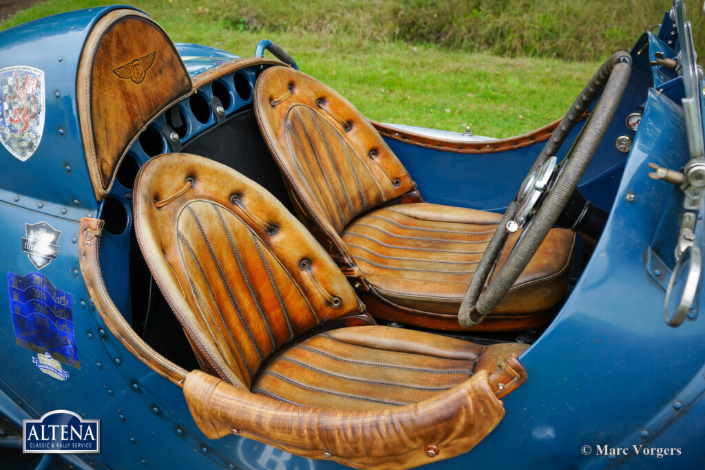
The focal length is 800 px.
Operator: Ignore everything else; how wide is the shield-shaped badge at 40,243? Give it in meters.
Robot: 0.072 meters
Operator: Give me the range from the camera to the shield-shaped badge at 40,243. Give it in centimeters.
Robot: 158.4 centimeters
